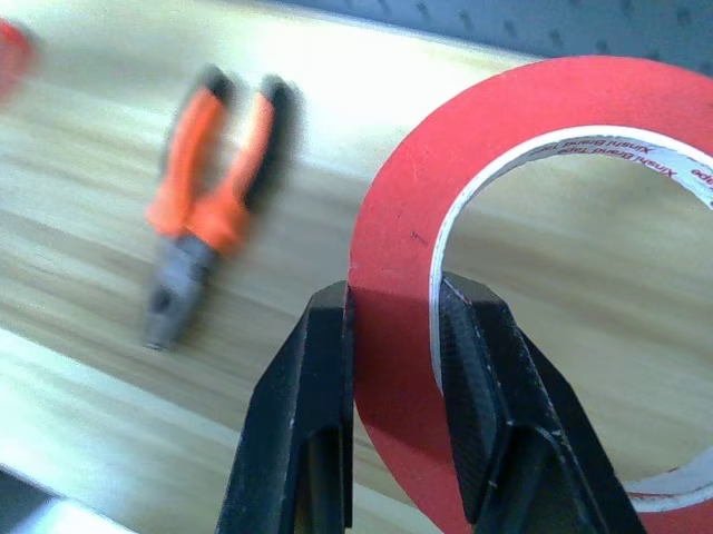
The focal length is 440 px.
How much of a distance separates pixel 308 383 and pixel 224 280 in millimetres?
160

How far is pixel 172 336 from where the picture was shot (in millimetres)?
203

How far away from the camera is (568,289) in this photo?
18.8cm

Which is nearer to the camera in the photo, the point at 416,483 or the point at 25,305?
the point at 416,483

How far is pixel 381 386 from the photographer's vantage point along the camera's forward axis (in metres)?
0.088

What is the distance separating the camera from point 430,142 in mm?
95

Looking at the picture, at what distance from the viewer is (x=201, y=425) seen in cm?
20.0

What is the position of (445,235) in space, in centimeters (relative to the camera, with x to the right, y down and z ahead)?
(2.0, -0.7, 9.1)

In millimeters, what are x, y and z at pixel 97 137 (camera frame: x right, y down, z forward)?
(-149, -77, 257)

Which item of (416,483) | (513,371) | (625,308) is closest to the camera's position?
(513,371)

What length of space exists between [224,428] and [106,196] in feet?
0.475

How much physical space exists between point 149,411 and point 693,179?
22.0cm

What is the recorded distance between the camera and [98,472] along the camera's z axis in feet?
0.657

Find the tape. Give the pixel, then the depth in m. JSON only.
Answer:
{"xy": [401, 278], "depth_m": 0.090}

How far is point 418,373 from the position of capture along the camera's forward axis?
0.087m

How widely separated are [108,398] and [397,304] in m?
0.183

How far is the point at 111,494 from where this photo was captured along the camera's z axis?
0.196 m

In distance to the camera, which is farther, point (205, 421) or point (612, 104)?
point (205, 421)
